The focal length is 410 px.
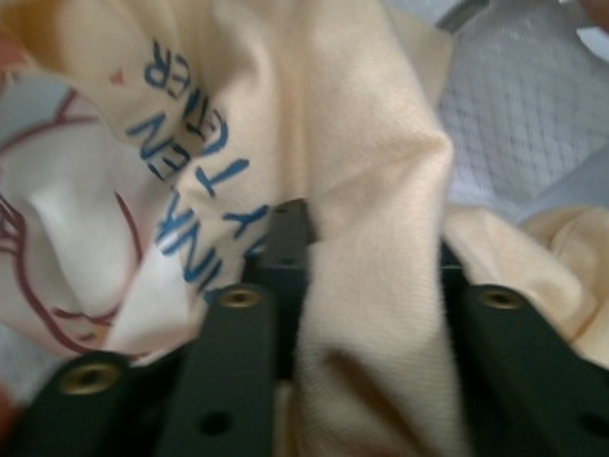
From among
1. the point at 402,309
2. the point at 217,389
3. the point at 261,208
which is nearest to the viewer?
the point at 217,389

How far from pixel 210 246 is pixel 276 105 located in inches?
1.64

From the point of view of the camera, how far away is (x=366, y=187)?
0.311 ft

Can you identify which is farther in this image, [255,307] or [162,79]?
[162,79]

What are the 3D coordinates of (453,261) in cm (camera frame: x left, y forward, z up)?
(-3.0, 8.2, -0.7)

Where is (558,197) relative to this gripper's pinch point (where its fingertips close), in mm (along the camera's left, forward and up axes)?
(-99, 62, 21)

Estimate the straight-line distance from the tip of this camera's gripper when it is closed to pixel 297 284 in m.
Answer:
0.034

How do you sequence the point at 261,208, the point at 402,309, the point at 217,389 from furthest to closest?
1. the point at 261,208
2. the point at 402,309
3. the point at 217,389

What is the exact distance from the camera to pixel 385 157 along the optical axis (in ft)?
0.308

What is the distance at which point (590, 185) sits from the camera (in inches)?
7.12

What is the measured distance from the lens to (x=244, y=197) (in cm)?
10.6

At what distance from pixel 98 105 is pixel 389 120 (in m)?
0.104

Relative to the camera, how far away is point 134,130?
0.467 ft

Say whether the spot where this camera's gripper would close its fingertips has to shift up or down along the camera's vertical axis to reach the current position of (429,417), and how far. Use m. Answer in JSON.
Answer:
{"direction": "down", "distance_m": 0.024}

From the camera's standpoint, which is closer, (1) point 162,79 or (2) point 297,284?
(2) point 297,284

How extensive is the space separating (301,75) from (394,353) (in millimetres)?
74

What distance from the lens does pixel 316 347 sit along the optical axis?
0.079 metres

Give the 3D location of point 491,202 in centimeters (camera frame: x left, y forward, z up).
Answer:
(-7.9, 17.4, 1.1)

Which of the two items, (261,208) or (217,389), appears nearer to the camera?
(217,389)

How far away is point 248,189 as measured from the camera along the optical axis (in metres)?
0.106

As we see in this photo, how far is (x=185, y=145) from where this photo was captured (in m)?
0.148

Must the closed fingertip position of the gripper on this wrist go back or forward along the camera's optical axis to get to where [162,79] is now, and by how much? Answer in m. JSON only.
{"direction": "forward", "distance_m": 0.033}

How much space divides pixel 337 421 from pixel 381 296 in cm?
2.5

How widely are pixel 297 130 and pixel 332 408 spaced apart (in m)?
0.070

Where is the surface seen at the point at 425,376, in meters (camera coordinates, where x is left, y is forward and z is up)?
(-0.021, 0.071, -0.026)

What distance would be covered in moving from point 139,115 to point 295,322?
0.102m

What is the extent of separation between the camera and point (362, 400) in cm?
7.6
